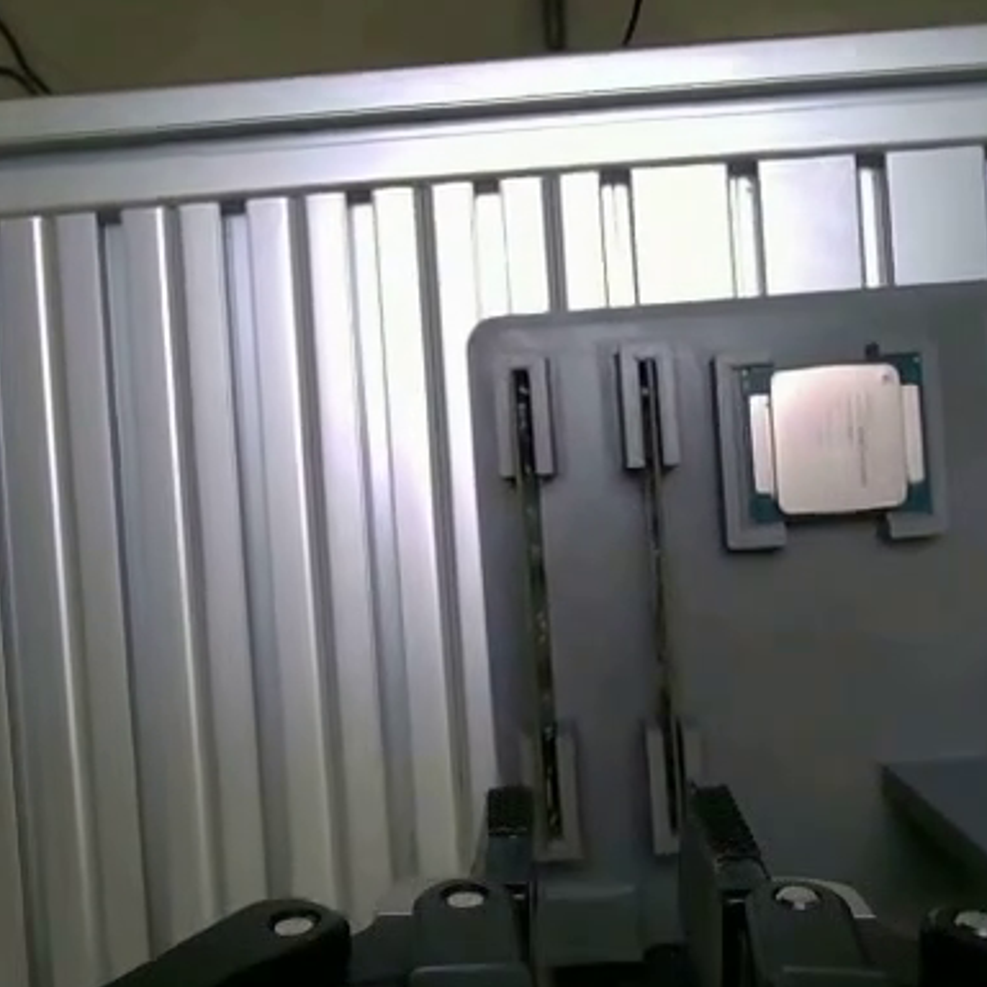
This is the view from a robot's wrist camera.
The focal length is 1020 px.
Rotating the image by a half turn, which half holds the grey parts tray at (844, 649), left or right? Left.
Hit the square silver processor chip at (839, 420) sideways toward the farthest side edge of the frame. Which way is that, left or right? Left.
